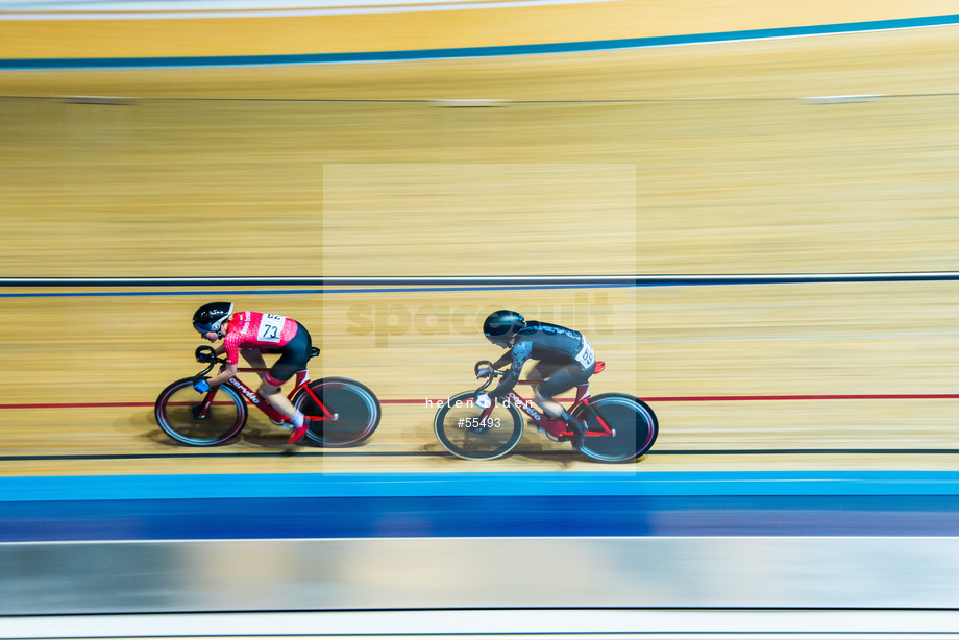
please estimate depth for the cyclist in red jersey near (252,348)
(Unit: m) About 4.60 m.
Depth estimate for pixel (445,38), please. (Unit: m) Depth: 4.87 m.
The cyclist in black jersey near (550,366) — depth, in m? Maybe 4.40 m.
